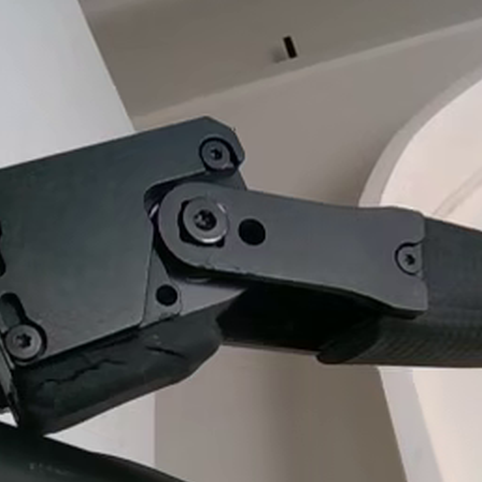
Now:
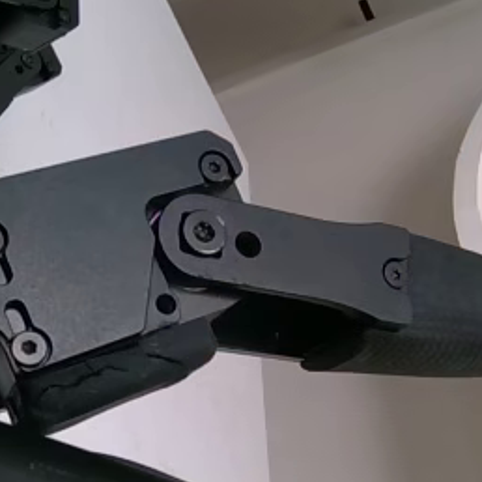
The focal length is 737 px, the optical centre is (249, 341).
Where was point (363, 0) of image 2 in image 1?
[287, 38]
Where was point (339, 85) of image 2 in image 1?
[258, 115]
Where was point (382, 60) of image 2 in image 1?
[301, 95]
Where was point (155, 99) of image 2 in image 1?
[70, 113]
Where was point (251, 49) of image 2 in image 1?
[176, 72]
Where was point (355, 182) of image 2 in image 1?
hidden
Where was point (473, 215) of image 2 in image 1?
hidden
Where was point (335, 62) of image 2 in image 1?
[256, 93]
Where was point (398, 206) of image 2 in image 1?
hidden
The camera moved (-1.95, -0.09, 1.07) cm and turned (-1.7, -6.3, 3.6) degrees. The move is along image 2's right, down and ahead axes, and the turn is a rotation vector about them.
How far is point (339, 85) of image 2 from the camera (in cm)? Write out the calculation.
In image 1: (258, 115)
Lens distortion: small
With the camera's turn undone = (258, 115) rotated by (1.7, 6.3, -3.6) degrees = (325, 87)
Shift in x = 325 - 339 = -14 px
Pixels from centre = 325 - 249 = 76 px
Depth = (focal length * move right - pixels from centre * move ahead) / shift = (737 * (-1.95) - 76 * 1.07) / (-14) = (-1437.15 - 81.32) / (-14) = -1518.47 / (-14) = 108.5 cm
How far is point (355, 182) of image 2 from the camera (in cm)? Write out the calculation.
In image 1: hidden, so can't triangulate
Depth ~ 98.2 cm
